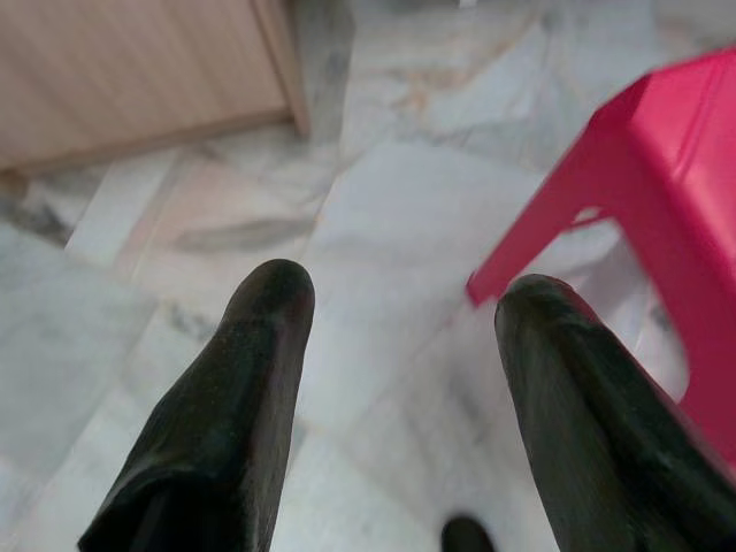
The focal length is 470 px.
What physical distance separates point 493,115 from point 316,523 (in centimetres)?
74.2

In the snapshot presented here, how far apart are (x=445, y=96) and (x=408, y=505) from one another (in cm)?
70.9

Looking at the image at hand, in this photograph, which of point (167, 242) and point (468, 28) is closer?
point (167, 242)

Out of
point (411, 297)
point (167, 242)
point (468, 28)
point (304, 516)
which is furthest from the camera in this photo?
point (468, 28)

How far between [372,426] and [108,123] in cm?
64.2

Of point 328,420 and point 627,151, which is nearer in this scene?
point 627,151

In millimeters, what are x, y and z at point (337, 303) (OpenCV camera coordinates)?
(-56, 43, 755)

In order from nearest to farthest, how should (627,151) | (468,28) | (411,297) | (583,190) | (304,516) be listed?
(627,151), (583,190), (304,516), (411,297), (468,28)

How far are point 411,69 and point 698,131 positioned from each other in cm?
70.0

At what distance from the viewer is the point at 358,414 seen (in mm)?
684

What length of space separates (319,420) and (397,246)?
1.001 ft

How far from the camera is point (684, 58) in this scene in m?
0.869

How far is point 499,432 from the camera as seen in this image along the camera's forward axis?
65.9 cm

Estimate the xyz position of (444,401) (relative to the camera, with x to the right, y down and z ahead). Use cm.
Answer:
(10.6, 18.4, 68.1)

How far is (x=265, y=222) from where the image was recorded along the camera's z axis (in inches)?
32.46

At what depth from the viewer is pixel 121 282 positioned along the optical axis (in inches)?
32.02

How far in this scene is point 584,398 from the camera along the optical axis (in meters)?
0.065

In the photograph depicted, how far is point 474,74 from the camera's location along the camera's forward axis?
0.897m

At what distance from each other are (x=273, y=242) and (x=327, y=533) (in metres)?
0.460

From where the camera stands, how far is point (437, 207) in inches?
31.76

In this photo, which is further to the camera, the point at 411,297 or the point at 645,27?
the point at 645,27

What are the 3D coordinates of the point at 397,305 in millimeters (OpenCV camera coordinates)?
(40, 46, 743)

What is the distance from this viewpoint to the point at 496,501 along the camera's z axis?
2.061 ft
